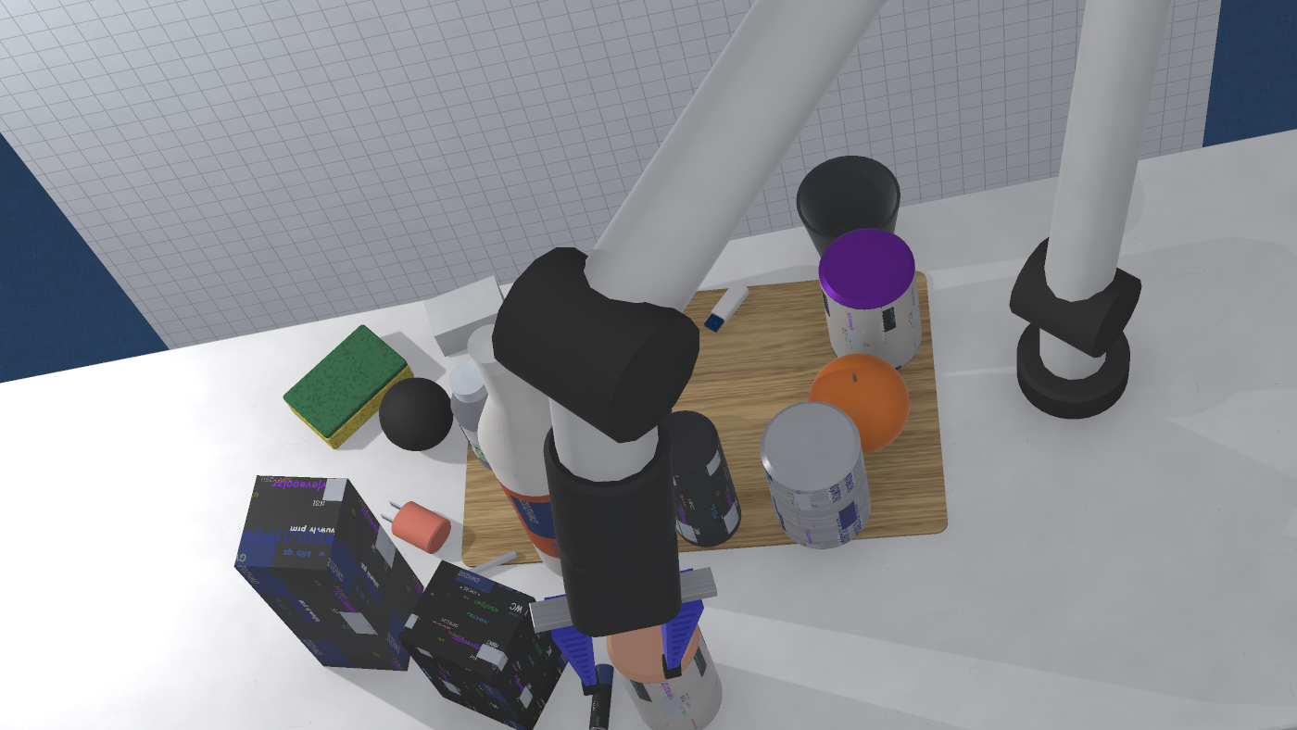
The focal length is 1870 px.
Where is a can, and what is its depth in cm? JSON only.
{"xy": [871, 295], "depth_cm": 141.6}
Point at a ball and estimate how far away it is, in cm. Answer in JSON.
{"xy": [416, 414], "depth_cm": 150.3}
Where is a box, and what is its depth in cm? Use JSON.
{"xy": [483, 647], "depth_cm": 131.7}
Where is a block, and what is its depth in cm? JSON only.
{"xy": [463, 313], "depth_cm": 156.7}
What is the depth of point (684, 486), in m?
1.362
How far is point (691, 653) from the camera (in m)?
1.289
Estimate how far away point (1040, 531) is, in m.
1.418
